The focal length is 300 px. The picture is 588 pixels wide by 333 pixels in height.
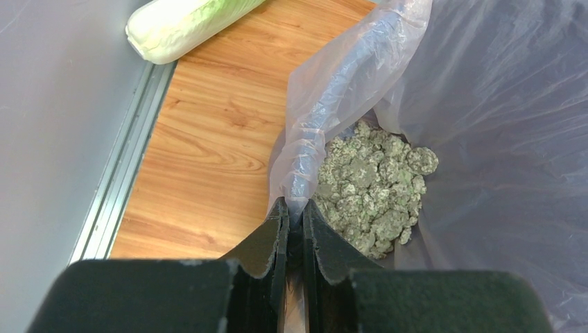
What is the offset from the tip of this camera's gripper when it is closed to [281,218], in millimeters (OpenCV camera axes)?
(-5, 1, -37)

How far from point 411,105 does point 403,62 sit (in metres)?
0.21

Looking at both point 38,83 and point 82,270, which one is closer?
point 82,270

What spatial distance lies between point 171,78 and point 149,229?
8.47 inches

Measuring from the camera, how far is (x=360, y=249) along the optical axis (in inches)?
14.29

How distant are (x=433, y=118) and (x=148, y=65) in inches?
15.87

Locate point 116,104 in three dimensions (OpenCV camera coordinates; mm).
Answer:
(-251, -90, 407)

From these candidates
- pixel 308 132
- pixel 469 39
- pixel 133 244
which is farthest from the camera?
pixel 133 244

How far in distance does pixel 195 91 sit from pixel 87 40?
0.14m

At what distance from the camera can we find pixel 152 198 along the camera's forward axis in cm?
39.2

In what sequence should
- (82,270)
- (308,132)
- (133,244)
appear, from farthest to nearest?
(133,244) → (308,132) → (82,270)

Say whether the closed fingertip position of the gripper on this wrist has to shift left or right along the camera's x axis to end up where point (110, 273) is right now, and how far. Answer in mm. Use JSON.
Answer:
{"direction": "left", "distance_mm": 20}

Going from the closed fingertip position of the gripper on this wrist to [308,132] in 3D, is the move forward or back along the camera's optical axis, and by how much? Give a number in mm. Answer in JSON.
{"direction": "back", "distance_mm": 20}

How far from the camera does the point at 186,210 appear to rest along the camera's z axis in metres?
0.40

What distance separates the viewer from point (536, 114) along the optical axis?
24.1 cm

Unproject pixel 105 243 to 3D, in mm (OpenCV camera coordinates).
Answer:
(-252, 96, 385)

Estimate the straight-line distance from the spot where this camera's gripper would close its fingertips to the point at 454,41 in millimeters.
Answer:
218

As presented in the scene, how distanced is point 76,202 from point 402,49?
16.57 inches

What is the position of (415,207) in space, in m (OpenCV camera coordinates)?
(0.142, 0.046, 0.366)

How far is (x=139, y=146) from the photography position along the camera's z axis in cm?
41.6

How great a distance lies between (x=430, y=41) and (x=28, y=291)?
49.5cm

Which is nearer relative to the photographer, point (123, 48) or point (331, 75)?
point (331, 75)

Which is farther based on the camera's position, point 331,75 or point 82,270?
point 331,75

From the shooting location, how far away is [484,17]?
0.23 meters

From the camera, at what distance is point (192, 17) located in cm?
38.8

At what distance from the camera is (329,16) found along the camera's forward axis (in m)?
0.49

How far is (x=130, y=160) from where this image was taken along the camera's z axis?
1.363 ft
